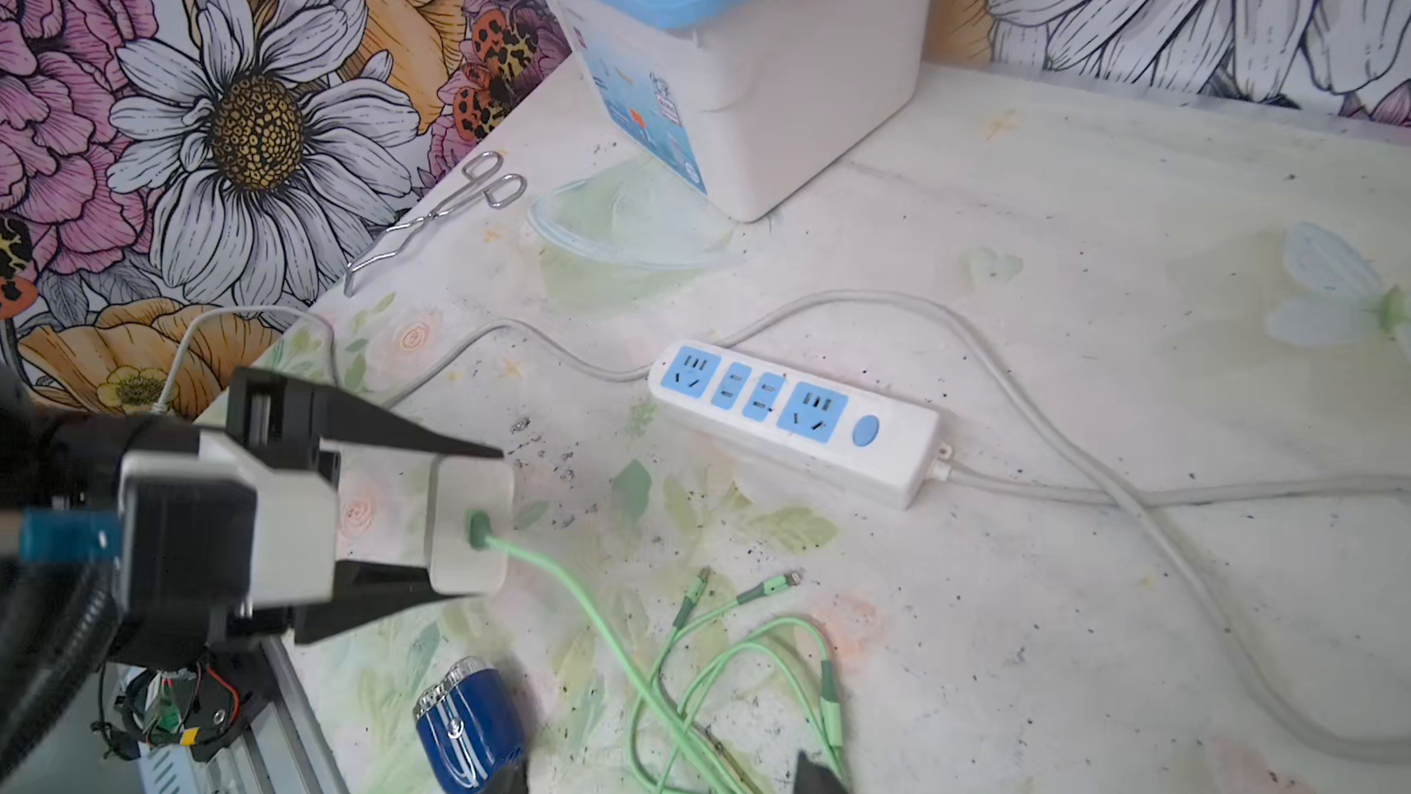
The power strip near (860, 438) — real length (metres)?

0.192 m.

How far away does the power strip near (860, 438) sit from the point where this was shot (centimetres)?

32.7 cm.

